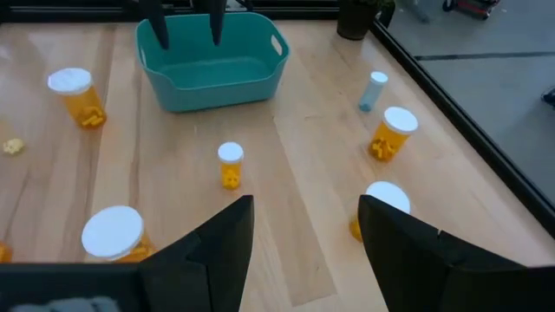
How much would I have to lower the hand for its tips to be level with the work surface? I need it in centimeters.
I'd estimate 20.0 cm.
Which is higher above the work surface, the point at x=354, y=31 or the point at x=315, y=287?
It's the point at x=354, y=31.
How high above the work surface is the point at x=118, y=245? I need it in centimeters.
It's 6.4 cm up.
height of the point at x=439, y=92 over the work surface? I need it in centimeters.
Its height is 1.8 cm.
